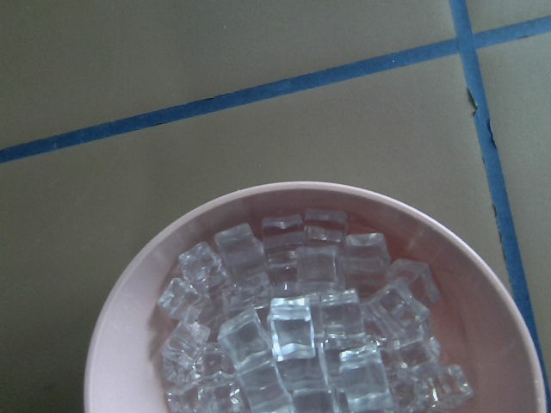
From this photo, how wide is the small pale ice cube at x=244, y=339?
2.5 cm.
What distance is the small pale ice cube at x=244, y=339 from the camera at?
22.2 cm.
